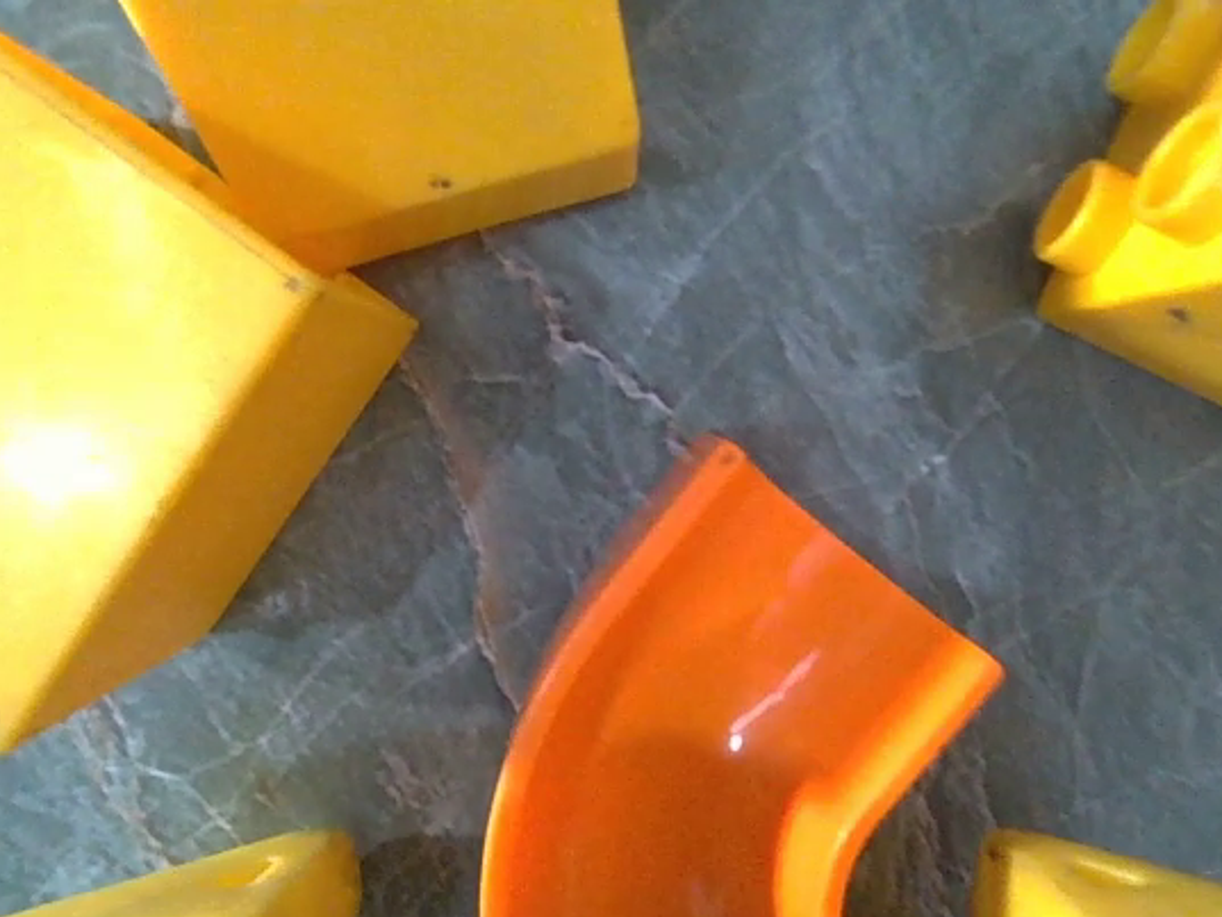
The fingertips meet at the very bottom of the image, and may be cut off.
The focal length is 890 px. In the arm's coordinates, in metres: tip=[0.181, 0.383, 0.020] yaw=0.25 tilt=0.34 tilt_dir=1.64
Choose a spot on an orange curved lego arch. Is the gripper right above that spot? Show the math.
Orange curved lego arch: pixel (724, 843)
Spot straight below the gripper: (668, 873)
Error right in the image ≈ 0.005 m
Error up in the image ≈ 0.010 m
Image right, in the arm's axes = (cos(yaw), sin(yaw)) = (cos(0.25), sin(0.25)) = (0.969, 0.247)
Image up, in the arm's axes = (-sin(yaw), cos(yaw)) = (-0.247, 0.969)
Move = error right * image right + error up * image up = 0.005 * (0.969, 0.247) + 0.010 * (-0.247, 0.969) = (0.002, 0.011) m
New position = tip + move = (0.181, 0.383) + (0.002, 0.011) = (0.183, 0.394) m
Distance to move = sqrt(0.002^2 + 0.011^2) = 0.011 m
Lined up (within 0.02 m)? 0.011 < 0.02, so yes
